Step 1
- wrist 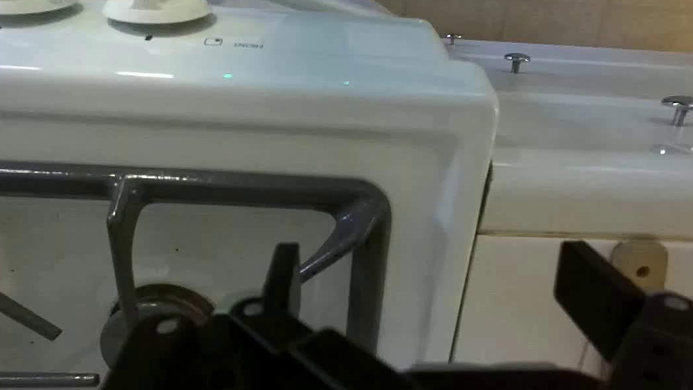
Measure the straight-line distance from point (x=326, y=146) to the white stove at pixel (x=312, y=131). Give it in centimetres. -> 1.0
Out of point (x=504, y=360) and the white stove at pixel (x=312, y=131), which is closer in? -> white stove at pixel (x=312, y=131)
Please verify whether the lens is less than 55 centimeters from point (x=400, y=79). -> yes
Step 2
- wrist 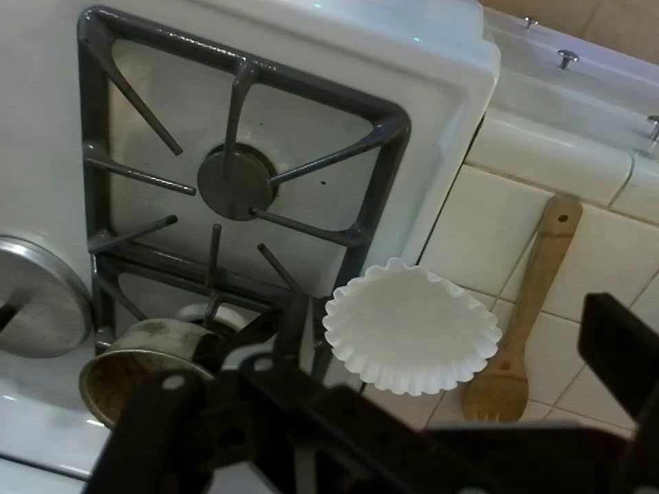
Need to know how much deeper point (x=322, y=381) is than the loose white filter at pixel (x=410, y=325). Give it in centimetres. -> 8.3
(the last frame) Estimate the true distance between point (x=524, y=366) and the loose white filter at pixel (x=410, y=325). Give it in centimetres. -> 11.9
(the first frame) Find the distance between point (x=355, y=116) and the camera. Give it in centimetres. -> 22.5
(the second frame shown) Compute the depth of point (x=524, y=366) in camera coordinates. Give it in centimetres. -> 48.3
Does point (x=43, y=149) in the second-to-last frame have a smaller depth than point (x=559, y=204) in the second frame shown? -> yes
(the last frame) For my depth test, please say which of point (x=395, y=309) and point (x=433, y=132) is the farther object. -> point (x=395, y=309)
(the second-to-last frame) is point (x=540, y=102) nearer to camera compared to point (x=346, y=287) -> no
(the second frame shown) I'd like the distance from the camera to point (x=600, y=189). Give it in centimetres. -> 38.5
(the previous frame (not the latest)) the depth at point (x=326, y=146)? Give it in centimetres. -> 23.4
